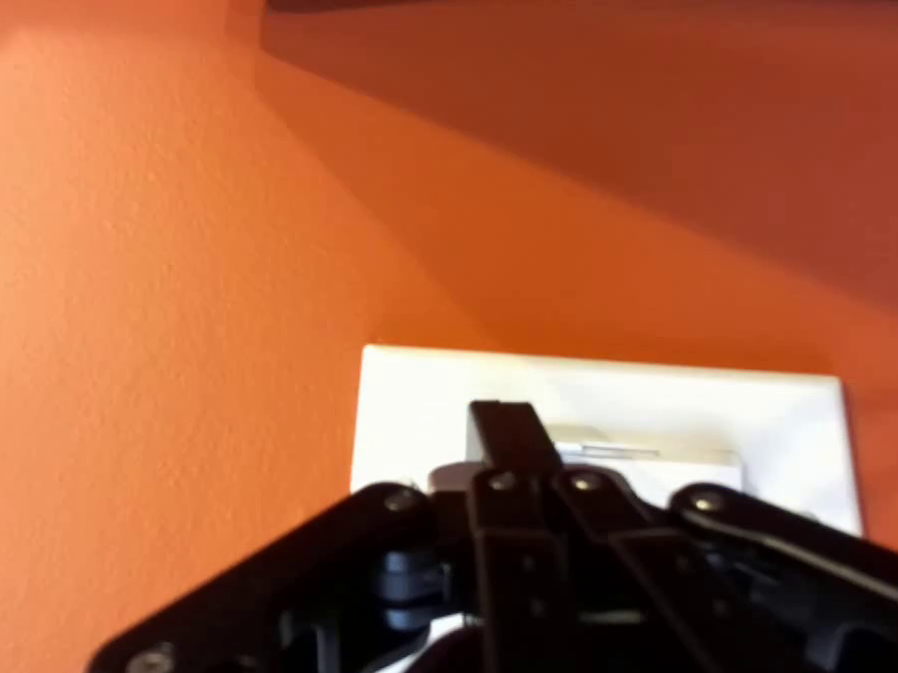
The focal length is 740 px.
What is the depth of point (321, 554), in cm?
10.6
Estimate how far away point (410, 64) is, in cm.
22.8
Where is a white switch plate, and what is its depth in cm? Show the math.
Pixel: (757, 414)
Endpoints: (357, 412), (851, 456)
Span in the image = sqrt((851 - 357)^2 + (456 - 412)^2) = 496 px
Real span ≈ 12.2 cm
Distance = focal length * real span / span in the image = 740 * 12.2 / 496 = 18.2 cm
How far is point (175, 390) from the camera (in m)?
0.196
